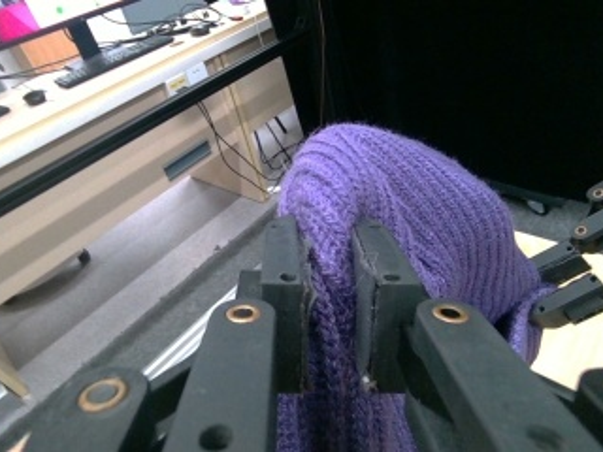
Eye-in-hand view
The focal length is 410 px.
Question: Does the spot at pixel (554, 40) fall at a range of less than 8.3 feet from the camera? Write 1 for yes and 0 for no.
Answer: 1

Question: Does the spot at pixel (164, 162) fall at a range of less than 9 feet from the camera? Write 1 for yes and 0 for no.
Answer: 1

Question: Does the purple beanie at (409, 206) fall at a range of less than 0.3 feet from the camera? Write 1 for yes and 0 for no.
Answer: 0

Question: Does the keyboard at (108, 57) fall at a range of less than 2.4 feet from the camera? Write 1 for yes and 0 for no.
Answer: 0

Question: Does the spot at pixel (494, 189) fall at a range of less than 3 feet from the camera? Write 1 for yes and 0 for no.
Answer: 0

Question: Does the spot at pixel (100, 23) fall at a range of less than 10 feet from the camera? Write 1 for yes and 0 for no.
Answer: 1

Question: the camera and the spot at pixel (127, 161) more than 3 feet apart? Write 1 for yes and 0 for no.
Answer: 1

Question: How much is the distance from the purple beanie at (409, 206) to the keyboard at (108, 57)? (in feet) No need to be exact.
Answer: 5 feet

